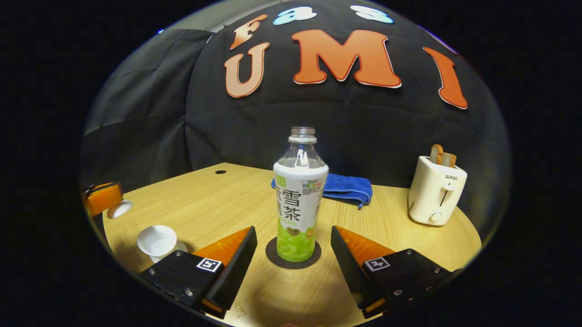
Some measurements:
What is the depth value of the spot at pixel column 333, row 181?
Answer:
16.5 inches
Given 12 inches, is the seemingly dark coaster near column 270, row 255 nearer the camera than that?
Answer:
yep
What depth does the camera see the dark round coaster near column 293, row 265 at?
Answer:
6.7 inches
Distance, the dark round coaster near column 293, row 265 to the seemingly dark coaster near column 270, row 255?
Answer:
1.7 inches
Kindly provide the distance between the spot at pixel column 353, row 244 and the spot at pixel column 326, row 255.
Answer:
5.0 inches
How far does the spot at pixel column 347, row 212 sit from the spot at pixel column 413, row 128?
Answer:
13.1 inches
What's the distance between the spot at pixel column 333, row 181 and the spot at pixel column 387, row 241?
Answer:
10.0 inches
